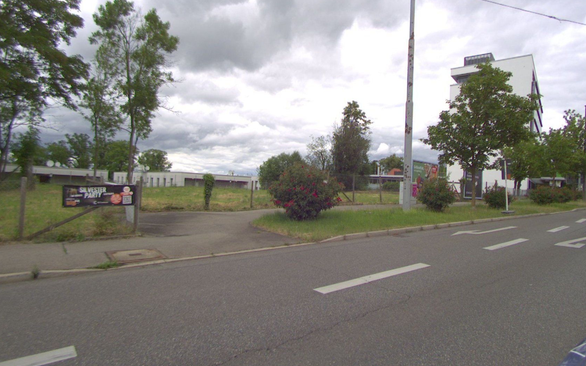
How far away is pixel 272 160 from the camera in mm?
50998

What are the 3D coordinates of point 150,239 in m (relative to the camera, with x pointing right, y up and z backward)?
(-3.47, -1.32, -8.54)

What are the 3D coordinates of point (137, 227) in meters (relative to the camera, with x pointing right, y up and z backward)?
(-4.44, -1.24, -10.07)

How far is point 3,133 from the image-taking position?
103 ft

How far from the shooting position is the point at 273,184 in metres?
11.8

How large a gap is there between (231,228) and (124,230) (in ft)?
10.1

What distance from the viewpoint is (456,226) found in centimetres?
1361

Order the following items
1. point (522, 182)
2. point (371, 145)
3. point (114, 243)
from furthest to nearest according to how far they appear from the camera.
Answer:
point (371, 145)
point (522, 182)
point (114, 243)

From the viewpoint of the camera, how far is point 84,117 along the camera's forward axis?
3219cm

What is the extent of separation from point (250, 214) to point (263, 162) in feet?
118

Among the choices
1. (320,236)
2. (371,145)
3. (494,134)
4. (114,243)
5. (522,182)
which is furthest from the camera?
(371,145)

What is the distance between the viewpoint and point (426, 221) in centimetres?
1290

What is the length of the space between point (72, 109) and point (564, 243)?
29423 mm

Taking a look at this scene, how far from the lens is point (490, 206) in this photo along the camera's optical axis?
22468mm

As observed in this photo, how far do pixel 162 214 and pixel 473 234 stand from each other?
36.2 ft

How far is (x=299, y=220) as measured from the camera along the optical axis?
38.8 ft

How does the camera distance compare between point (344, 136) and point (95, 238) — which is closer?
point (95, 238)

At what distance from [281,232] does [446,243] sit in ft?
15.1

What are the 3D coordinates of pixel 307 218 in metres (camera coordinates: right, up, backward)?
(0.52, -1.17, -11.84)

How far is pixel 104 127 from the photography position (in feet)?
111

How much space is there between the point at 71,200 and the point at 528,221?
17804mm

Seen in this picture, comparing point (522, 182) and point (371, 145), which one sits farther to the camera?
point (371, 145)

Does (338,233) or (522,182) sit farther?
(522,182)
